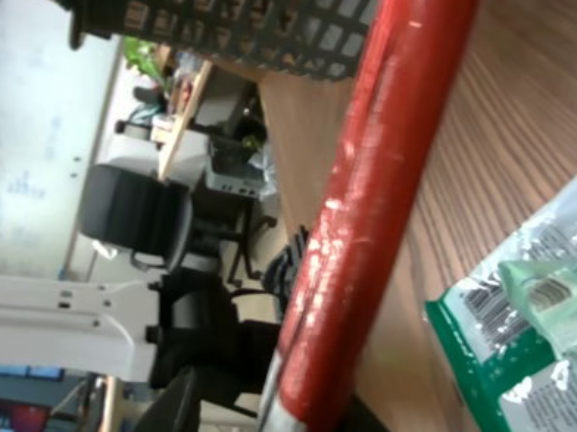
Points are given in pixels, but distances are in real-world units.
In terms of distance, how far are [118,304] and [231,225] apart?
8.697ft

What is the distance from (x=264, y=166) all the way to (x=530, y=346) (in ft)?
7.00

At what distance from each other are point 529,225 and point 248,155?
2.26 m

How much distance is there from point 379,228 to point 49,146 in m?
2.96

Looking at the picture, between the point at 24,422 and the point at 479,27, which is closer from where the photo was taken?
the point at 479,27

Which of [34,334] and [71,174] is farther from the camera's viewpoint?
[71,174]

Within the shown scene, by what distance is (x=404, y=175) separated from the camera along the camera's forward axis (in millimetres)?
65

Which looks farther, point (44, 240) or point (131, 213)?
point (44, 240)

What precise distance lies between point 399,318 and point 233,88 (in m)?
2.22

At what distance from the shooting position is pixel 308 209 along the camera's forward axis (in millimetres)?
548

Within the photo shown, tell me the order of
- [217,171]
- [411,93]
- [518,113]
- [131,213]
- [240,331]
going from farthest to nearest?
[131,213] > [217,171] > [240,331] > [518,113] > [411,93]

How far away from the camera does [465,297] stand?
11.46 inches

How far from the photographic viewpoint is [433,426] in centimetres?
31.2

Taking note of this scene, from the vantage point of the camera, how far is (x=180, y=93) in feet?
6.75

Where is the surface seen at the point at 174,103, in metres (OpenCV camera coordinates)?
(-0.519, -0.510, 2.143)

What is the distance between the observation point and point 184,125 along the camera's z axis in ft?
6.79

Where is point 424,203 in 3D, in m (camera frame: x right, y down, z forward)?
(0.104, -0.009, 0.372)

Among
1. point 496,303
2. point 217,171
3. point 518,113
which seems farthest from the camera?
point 217,171

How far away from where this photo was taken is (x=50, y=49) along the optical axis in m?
2.33

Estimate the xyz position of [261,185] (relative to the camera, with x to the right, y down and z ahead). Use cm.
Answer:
(-14.5, -15.5, 247.8)

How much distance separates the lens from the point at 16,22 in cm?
224.5

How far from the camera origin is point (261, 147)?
7.931ft

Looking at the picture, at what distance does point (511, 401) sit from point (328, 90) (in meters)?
0.41
